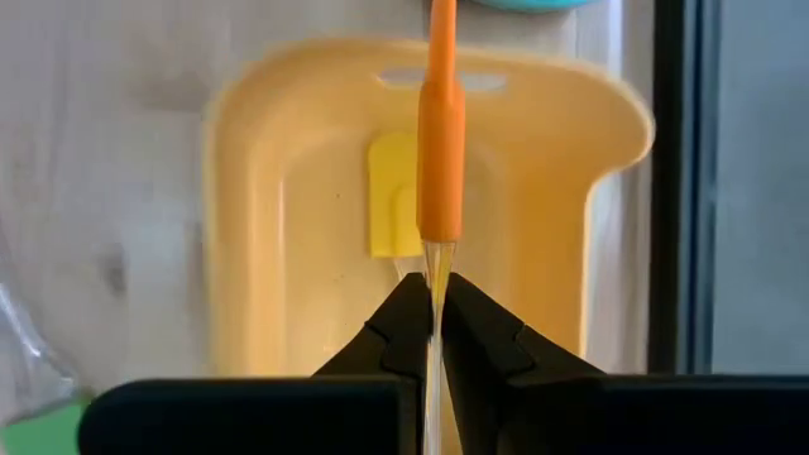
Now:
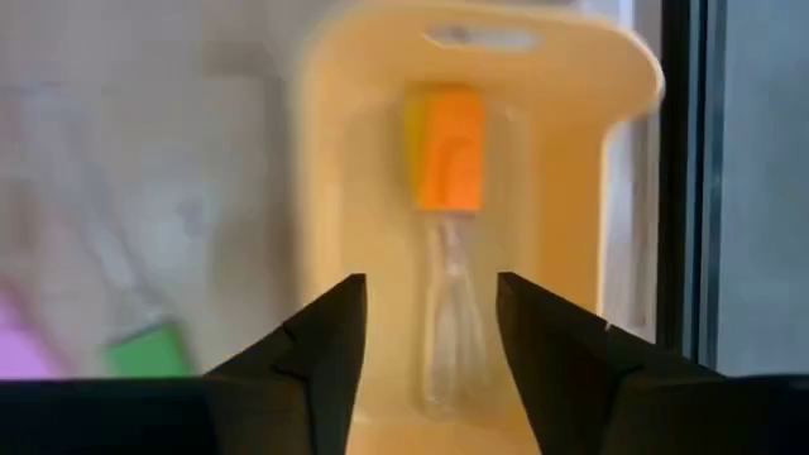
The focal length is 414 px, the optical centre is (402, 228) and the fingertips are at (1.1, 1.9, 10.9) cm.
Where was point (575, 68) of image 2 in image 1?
[557, 115]
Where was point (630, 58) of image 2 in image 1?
[617, 110]
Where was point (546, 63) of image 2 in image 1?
[524, 108]
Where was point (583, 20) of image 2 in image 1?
[563, 69]
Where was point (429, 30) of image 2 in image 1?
[379, 71]
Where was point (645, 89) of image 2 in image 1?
[635, 144]
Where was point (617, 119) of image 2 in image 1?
[603, 171]
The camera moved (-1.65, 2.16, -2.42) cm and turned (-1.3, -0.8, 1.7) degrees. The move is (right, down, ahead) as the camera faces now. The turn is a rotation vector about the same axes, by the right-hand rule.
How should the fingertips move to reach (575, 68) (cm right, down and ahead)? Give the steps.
Match in image 1: (557, 115)
Lens distortion: small
Corrected for the turn = (557, 115) rotated by (1.3, 0.8, -1.7) degrees = (561, 100)
Parallax in y = 100 - 68 = 32 px
Pixels from centre = 100 - 228 = -128 px
Depth = (focal length × move down - pixels from centre × move ahead) / parallax = (414 × 2.16 - (-128) × (-2.42)) / 32 = (894.24 - 309.76) / 32 = 584.48 / 32 = 18.3 cm
Right of the camera = (x - centre x) × depth / focal length = (575 - 402) × 18.3 / 414 = 7.6 cm
Down from the camera = (y - centre y) × depth / focal length = (68 - 228) × 18.3 / 414 = -7.1 cm
From the fingertips = (right, down, depth) - fingertips = (7.6, -7.1, 18.3) - (1.1, 1.9, 10.9) = (6.5, -9.0, 7.4) cm
Between the fingers? no
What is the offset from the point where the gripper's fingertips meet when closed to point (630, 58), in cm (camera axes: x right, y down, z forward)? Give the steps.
Match in image 1: (617, 110)
Lens distortion: small
Corrected for the turn = (617, 110) rotated by (1.3, 0.8, -1.7) degrees = (622, 92)
Parallax in y = 92 - 58 = 34 px
Pixels from centre = 92 - 228 = -136 px
Depth = (focal length × move down - pixels from centre × move ahead) / parallax = (414 × 2.16 - (-136) × (-2.42)) / 34 = (894.24 - 329.12) / 34 = 565.12 / 34 = 16.6 cm
Right of the camera ≈ 9.3 cm
Down from the camera ≈ -6.9 cm
From the fingertips = (right, down, depth) - fingertips = (9.3, -6.9, 16.6) - (1.1, 1.9, 10.9) = (8.2, -8.8, 5.7) cm
Between the fingers? no
